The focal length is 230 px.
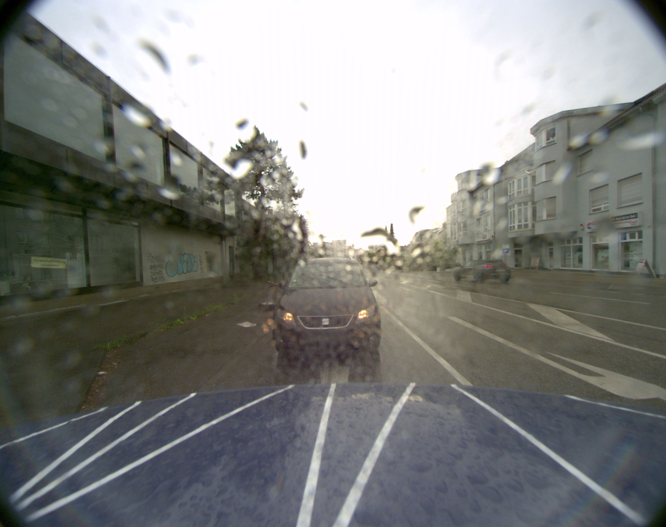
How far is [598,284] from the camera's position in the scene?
483 inches

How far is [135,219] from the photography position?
969 cm

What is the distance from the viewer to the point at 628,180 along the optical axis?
1402 cm

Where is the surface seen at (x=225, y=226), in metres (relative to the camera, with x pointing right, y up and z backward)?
(-6.99, 2.54, -14.96)

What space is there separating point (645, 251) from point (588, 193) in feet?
18.3

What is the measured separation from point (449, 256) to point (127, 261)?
40.0 meters

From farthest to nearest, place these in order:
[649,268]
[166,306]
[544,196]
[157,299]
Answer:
[544,196] → [649,268] → [157,299] → [166,306]

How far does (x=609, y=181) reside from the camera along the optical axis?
15.1m

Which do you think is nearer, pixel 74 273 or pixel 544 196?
pixel 74 273

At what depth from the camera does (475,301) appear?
29.8 feet

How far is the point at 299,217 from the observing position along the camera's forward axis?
97.9 feet

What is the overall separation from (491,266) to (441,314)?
9038 mm

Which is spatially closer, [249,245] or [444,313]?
[444,313]

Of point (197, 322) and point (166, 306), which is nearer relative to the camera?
point (197, 322)

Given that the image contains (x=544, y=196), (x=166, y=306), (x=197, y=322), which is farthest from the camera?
(x=544, y=196)

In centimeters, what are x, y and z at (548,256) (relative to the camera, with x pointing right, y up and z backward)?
(1922, 87, -2102)

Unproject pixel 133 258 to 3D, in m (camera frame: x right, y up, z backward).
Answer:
(-8.47, 0.30, -9.88)

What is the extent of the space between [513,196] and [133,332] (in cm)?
2801

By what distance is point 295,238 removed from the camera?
99.7 feet

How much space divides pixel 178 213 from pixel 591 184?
2590cm

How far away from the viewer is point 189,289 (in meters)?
13.2

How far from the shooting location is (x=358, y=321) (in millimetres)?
3499

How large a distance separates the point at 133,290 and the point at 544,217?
2715 centimetres
